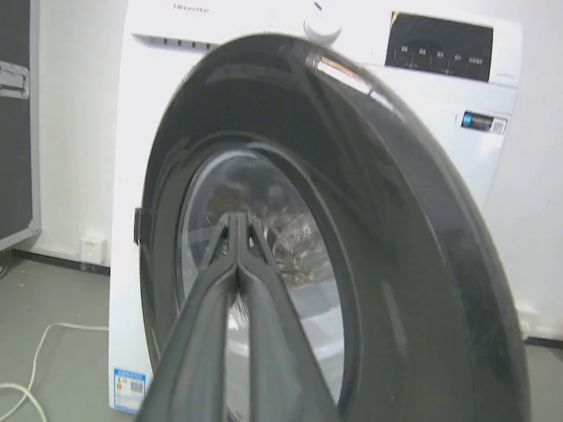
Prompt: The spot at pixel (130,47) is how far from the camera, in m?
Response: 0.409

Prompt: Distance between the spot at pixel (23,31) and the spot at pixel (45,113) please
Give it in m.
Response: 0.280

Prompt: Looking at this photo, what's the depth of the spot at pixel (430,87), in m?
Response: 0.439

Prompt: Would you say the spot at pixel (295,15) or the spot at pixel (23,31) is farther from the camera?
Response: spot at pixel (23,31)

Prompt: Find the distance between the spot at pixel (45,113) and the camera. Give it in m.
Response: 0.947

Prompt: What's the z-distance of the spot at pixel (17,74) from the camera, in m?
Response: 0.837

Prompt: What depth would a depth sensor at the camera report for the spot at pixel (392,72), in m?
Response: 0.436

